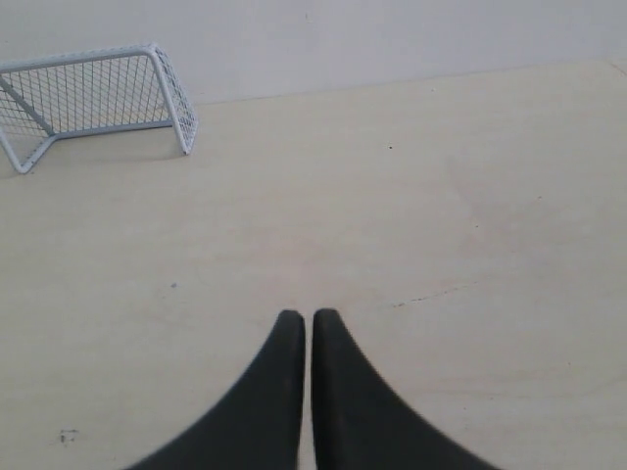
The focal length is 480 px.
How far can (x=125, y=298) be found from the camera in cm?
38.3

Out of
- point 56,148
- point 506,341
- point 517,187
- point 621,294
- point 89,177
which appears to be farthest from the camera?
point 56,148

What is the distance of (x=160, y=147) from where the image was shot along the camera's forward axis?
1.924 feet

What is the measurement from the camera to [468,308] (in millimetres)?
335

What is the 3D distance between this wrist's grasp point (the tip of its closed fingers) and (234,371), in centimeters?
21.4

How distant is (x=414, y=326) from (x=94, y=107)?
21.05 inches

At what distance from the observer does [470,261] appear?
37.3cm

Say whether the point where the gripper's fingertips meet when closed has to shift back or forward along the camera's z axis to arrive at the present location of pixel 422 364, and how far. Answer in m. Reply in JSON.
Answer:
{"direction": "forward", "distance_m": 0.184}

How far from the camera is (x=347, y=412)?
0.242 feet

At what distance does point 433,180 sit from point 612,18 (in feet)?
1.25

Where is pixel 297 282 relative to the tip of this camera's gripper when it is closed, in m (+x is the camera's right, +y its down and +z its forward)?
(-0.011, 0.021, 0.255)

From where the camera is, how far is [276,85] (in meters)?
0.66

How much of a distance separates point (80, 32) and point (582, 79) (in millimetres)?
627

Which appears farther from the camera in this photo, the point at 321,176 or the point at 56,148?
the point at 56,148

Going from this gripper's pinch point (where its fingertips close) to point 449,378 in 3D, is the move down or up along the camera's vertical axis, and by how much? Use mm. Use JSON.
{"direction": "down", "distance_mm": 67}

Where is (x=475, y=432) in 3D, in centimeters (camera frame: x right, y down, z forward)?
(9.0, 11.9, 26.7)

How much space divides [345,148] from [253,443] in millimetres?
485

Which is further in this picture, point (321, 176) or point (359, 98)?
point (359, 98)

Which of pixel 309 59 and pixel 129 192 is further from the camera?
pixel 309 59

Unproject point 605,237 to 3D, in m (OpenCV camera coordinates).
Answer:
(0.228, 0.017, 0.378)

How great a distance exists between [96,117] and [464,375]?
1.892ft

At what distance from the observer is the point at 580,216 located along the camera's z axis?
400 mm

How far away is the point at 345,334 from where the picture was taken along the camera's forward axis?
0.329 ft

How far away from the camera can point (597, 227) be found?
0.39 metres

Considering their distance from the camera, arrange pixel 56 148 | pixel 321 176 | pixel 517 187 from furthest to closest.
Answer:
1. pixel 56 148
2. pixel 321 176
3. pixel 517 187

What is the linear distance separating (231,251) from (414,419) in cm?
35.2

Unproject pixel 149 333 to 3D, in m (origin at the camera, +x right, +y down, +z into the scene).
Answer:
(-0.118, 0.086, 0.351)
